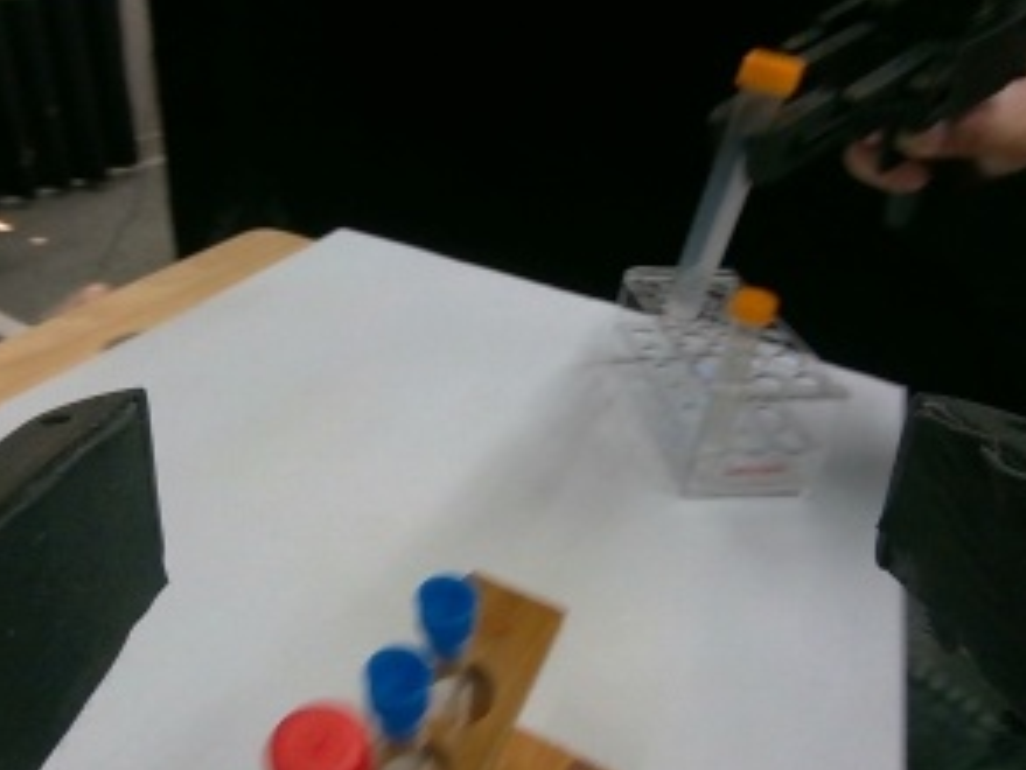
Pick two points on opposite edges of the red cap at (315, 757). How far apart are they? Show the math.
Physical span ≈ 1.9 cm
Edge pixels: (271, 757), (369, 757)
Span in the image = 369 − 271 = 98 px
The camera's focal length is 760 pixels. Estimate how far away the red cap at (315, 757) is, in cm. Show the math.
Depth = focal length × physical span ÷ span in the image = 760 × 1.9 ÷ 98 = 14.7 cm
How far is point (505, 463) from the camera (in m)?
0.452
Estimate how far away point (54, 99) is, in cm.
228.6
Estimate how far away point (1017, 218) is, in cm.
34.8
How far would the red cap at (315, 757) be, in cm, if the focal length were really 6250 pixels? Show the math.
Depth = focal length × physical span ÷ span in the image = 6250 × 1.9 ÷ 98 = 121.2 cm
